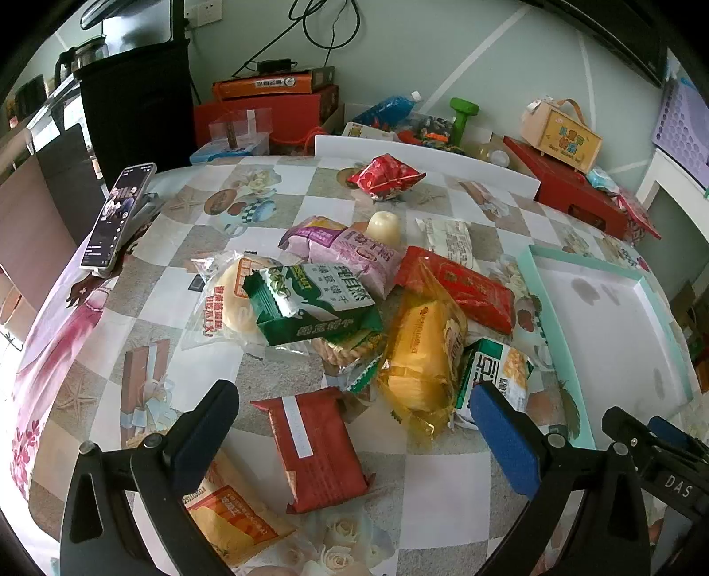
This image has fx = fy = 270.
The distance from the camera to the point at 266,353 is 19.2 cm.
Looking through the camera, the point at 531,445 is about 6.0 cm away.
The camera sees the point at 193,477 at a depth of 6.0 cm.
